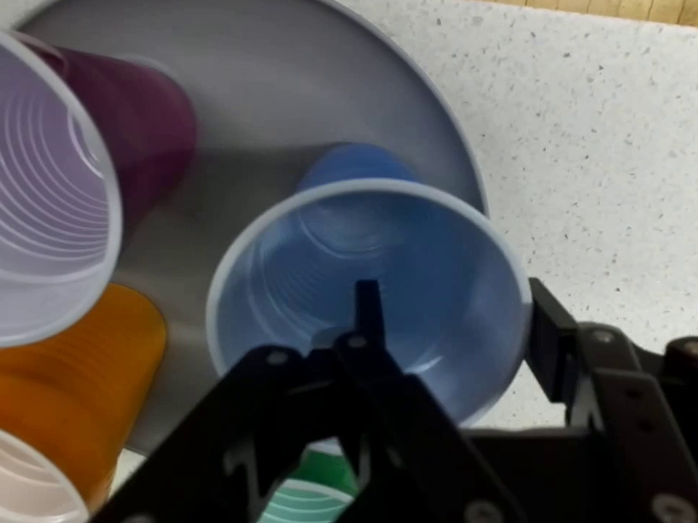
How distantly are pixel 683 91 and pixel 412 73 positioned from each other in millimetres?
121

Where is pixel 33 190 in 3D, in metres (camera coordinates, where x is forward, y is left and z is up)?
(0.208, 0.123, 0.028)

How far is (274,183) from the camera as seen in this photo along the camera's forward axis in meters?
0.257

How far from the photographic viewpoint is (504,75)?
0.778ft

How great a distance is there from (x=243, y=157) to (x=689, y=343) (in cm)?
19.6

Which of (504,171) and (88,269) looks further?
(504,171)

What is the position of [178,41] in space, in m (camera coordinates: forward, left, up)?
(0.235, 0.075, 0.097)

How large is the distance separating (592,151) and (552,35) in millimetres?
56

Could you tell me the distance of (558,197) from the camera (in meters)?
0.258

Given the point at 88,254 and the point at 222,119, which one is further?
the point at 222,119

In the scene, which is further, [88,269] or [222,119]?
[222,119]

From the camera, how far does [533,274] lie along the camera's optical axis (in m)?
0.275

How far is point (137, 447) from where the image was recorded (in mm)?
321

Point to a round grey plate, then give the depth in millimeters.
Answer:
[289, 87], 240 millimeters

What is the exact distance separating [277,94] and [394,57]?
0.055m

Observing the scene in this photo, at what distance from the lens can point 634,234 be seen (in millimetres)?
264

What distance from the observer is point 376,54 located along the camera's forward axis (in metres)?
0.232

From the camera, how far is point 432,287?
200 mm
